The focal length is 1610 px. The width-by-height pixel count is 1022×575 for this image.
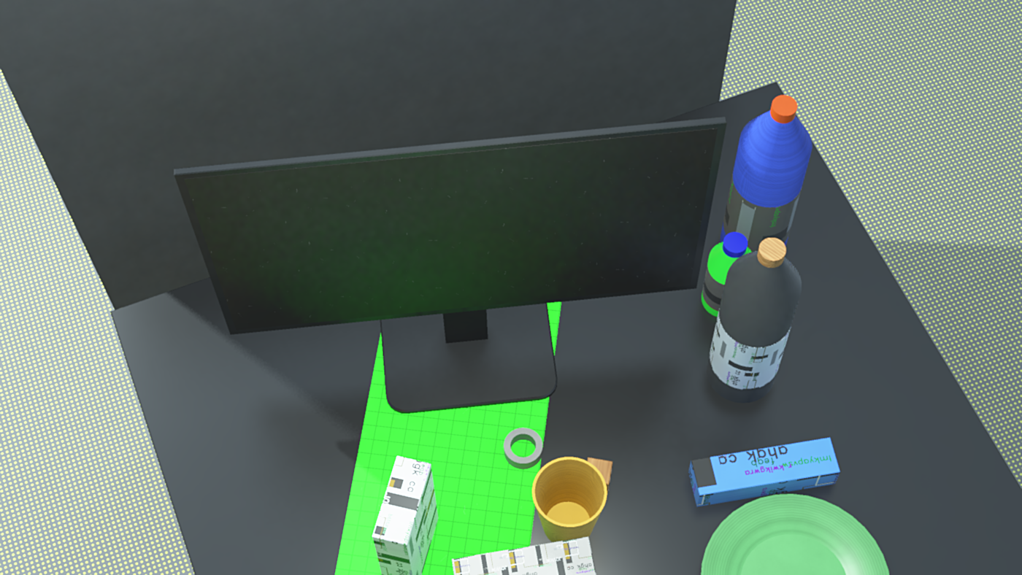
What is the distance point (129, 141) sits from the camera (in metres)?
2.10

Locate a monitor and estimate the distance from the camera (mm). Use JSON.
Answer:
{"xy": [458, 246], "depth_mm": 1854}

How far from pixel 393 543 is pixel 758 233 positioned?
636mm

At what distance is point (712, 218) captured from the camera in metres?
2.19

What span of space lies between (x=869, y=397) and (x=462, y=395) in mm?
519

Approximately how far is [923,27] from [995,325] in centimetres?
67.1

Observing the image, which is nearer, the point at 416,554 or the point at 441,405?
the point at 416,554

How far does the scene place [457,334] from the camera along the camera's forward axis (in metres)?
2.06

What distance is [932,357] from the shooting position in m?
2.08

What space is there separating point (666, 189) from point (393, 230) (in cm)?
30.8

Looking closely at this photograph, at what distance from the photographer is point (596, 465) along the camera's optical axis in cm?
197.8

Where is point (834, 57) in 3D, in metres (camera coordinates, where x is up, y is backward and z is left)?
(0.452, -3.163, -0.634)

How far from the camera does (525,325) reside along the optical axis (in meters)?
2.10

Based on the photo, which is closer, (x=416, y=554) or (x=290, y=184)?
(x=290, y=184)

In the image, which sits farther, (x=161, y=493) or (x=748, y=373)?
(x=161, y=493)

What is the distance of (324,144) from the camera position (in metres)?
2.27

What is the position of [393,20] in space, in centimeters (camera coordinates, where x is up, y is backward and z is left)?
(34.8, -209.6, 15.3)

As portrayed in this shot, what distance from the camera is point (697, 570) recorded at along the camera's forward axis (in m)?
1.94
